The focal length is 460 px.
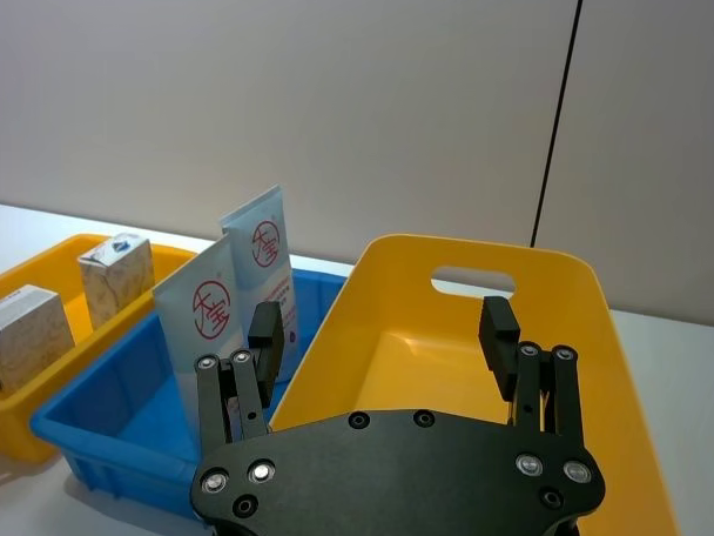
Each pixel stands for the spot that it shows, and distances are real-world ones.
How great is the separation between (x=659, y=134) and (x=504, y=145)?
14.9 centimetres

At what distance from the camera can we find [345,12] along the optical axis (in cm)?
48.9

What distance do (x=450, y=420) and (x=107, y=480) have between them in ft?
1.06

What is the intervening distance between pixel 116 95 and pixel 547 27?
21.90 inches

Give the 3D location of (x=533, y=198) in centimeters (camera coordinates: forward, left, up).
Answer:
(52.4, -20.3, 8.0)

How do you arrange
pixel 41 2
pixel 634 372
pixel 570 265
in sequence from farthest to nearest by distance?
pixel 41 2
pixel 634 372
pixel 570 265

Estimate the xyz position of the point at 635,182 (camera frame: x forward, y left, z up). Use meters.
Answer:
(0.479, -0.295, 0.090)

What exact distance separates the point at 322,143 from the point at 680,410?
475mm

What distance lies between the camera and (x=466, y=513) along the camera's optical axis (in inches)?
3.90

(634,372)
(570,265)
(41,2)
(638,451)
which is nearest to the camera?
(638,451)

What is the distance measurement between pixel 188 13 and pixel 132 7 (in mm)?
81

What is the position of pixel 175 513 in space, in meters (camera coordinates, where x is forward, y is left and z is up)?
(0.341, 0.134, -0.181)

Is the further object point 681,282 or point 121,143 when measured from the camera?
point 121,143

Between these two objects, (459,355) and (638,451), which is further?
(459,355)

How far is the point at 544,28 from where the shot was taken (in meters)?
0.44

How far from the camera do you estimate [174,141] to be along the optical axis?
2.130 feet

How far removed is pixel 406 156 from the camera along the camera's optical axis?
55.0 cm

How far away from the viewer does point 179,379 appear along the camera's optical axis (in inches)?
12.22

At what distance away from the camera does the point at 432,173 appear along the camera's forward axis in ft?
1.80

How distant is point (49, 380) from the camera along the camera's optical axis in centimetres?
35.5

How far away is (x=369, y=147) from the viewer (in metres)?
0.56

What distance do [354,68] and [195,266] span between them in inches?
12.99

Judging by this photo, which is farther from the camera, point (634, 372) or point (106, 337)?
point (634, 372)
